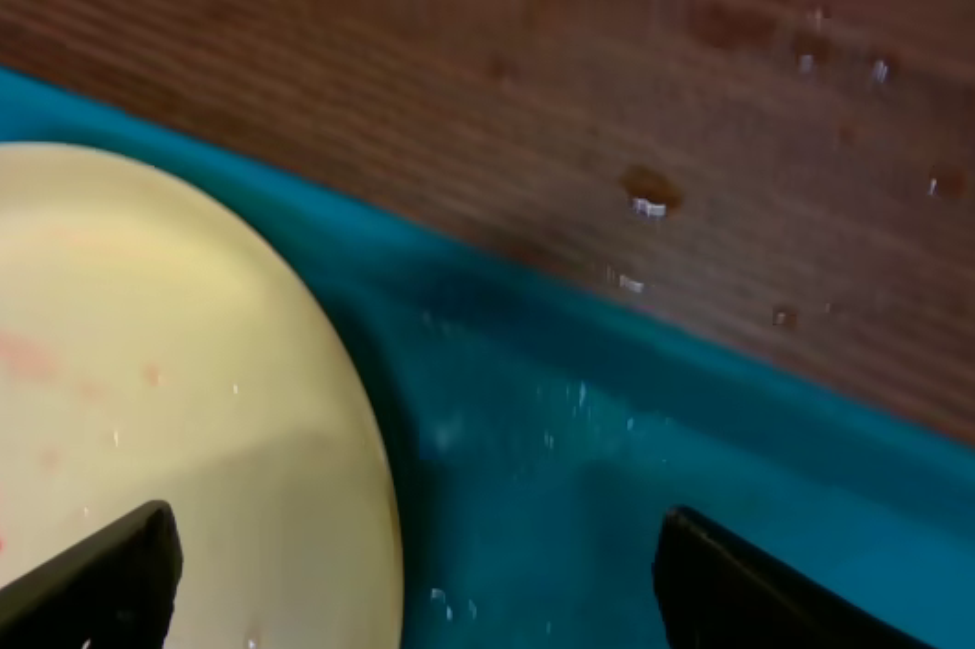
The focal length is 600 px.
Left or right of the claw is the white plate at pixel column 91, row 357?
left
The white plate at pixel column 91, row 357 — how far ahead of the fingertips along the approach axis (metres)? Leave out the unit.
0.051
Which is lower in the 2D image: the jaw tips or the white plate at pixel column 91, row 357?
the jaw tips
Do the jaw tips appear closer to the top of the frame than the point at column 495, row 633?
yes
